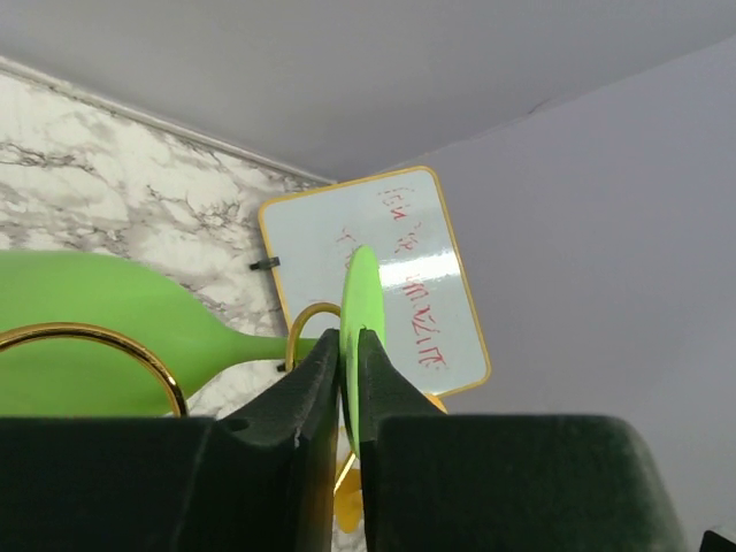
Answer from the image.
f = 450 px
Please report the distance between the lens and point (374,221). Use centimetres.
Around 67.9 centimetres.
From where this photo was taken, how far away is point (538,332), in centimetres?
The camera is 78.9 centimetres from point (538,332).
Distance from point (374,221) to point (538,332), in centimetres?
Looks like 35.8 centimetres.
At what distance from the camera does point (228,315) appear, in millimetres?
I'd estimate 583 millimetres.
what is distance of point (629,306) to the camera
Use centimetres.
I'd estimate 72.0 centimetres.
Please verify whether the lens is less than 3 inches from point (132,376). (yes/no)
No
